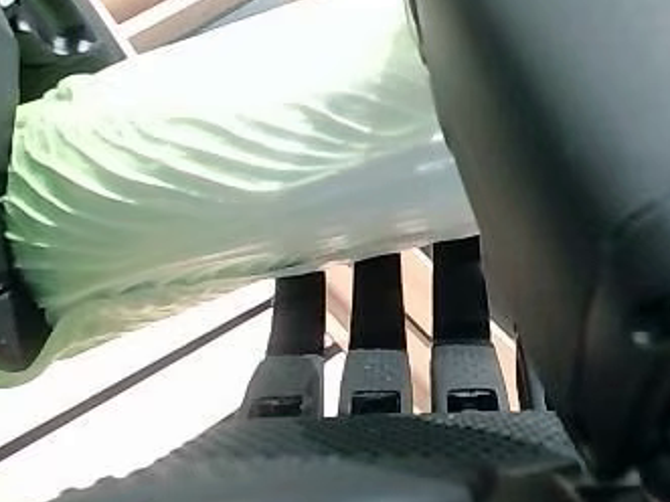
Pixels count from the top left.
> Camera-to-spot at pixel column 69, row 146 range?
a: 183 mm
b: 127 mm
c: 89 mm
a
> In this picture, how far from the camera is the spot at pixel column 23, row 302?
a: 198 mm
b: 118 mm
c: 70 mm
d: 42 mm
a
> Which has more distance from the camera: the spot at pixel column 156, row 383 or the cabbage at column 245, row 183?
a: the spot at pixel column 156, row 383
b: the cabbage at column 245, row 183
a
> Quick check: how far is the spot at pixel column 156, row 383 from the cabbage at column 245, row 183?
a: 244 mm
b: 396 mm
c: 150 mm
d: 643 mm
b
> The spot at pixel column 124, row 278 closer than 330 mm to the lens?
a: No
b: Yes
b
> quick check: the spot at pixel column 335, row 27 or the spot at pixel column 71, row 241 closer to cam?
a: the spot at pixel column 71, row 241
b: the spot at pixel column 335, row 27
b
